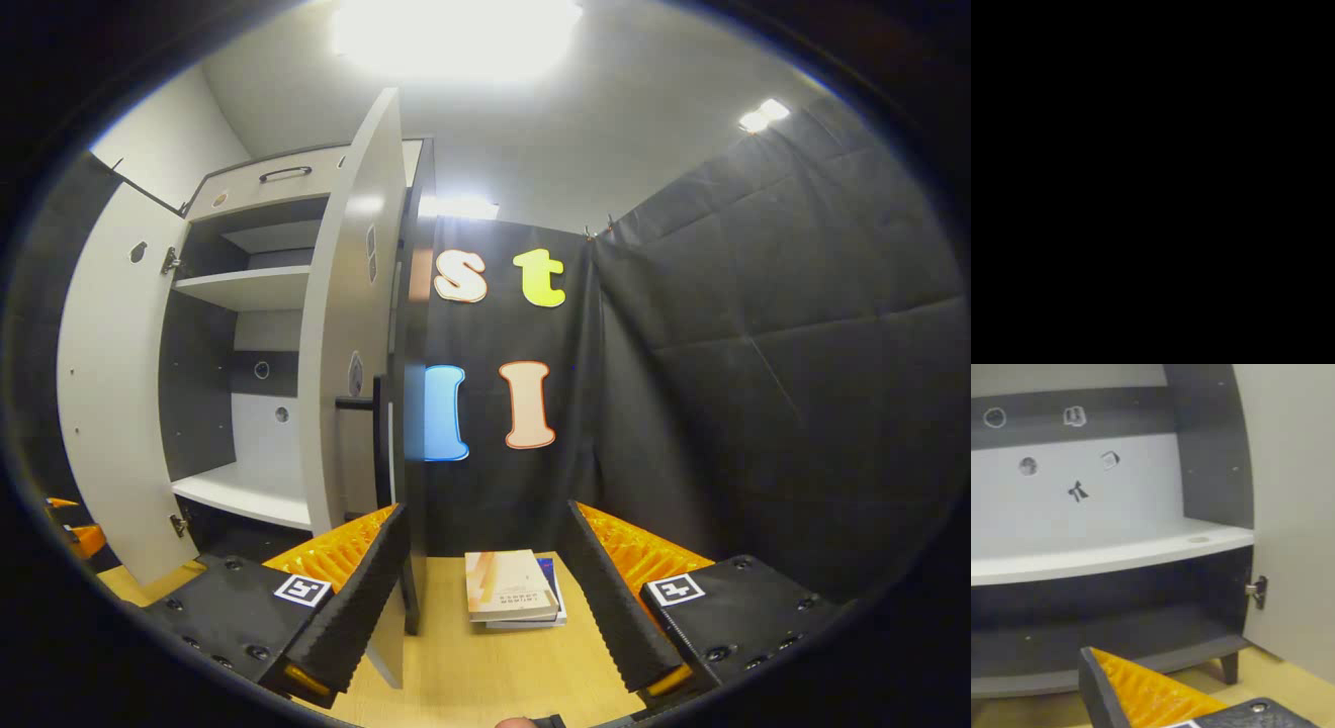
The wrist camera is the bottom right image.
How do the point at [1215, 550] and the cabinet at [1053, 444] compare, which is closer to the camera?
The point at [1215, 550]
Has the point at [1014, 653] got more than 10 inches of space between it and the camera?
Yes
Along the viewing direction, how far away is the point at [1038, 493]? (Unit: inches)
26.4 inches
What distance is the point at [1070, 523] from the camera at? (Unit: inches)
28.0 inches
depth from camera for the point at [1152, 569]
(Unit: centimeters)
78.4 centimeters
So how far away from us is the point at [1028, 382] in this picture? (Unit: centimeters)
60.9 centimeters
